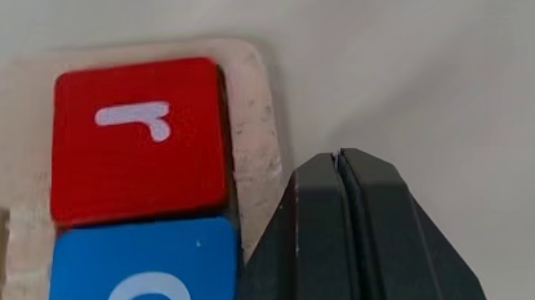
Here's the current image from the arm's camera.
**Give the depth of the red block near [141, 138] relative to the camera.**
about 0.10 m

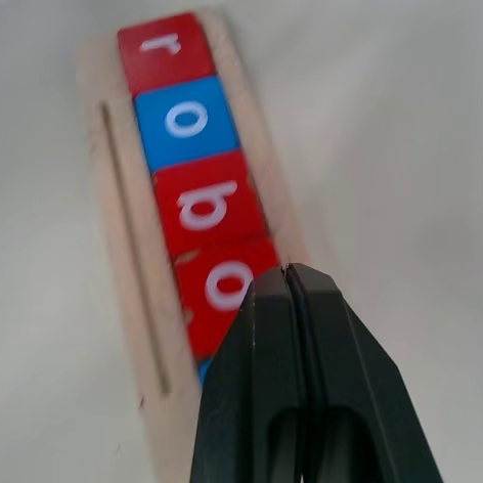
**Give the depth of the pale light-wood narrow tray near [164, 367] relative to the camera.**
about 0.11 m

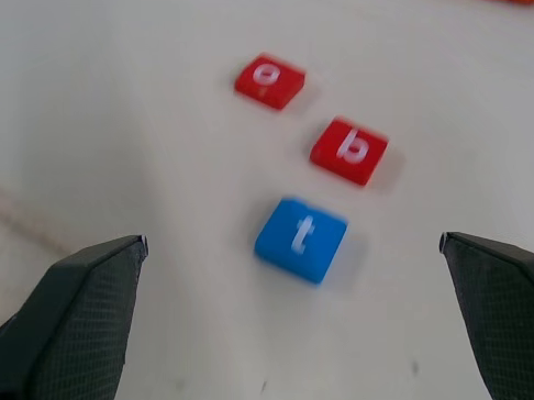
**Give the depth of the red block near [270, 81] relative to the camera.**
about 0.25 m

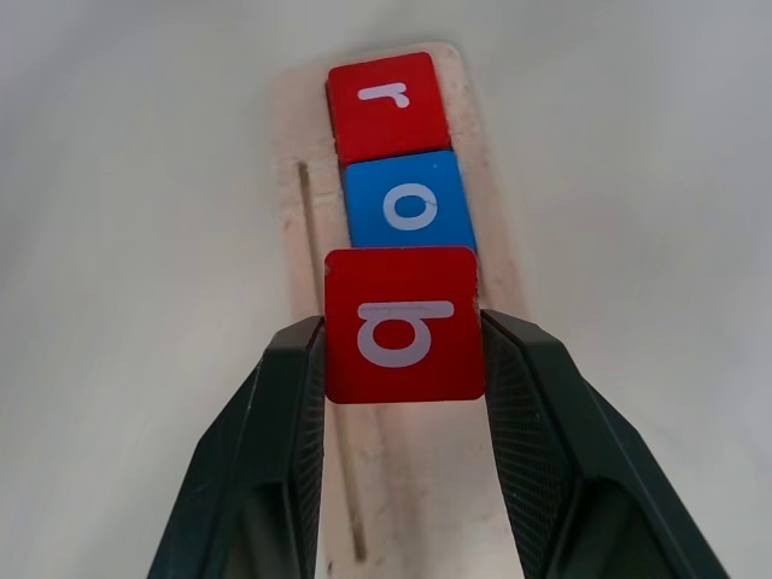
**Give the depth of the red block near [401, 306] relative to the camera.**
about 0.10 m

